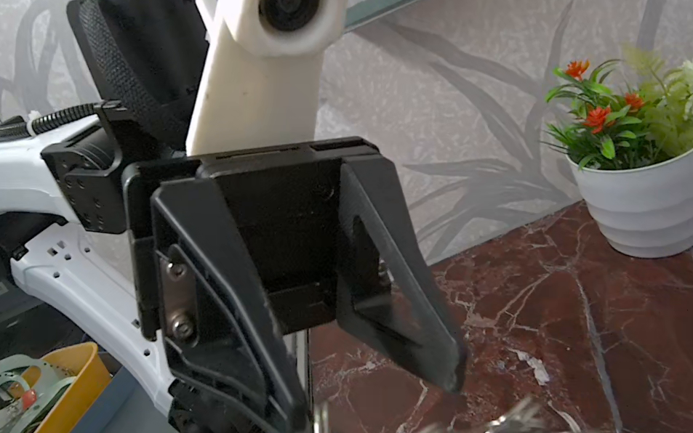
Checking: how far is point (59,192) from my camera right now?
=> 29.4 cm
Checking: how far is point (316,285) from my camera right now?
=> 20.3 cm
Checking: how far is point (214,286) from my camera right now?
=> 14.3 cm
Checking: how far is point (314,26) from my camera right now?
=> 15.6 cm
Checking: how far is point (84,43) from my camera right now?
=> 23.1 cm
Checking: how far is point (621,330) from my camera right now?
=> 49.8 cm
